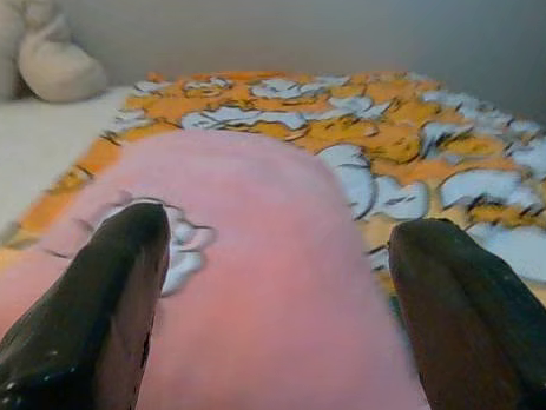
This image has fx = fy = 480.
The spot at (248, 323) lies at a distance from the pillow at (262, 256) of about 4.2 cm.
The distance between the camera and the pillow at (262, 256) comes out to 27.3 cm.
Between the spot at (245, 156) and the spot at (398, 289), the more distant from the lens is the spot at (245, 156).
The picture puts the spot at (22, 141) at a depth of 85.7 cm.
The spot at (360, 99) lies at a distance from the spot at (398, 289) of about 102.3 cm.
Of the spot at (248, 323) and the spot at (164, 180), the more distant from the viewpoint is the spot at (164, 180).
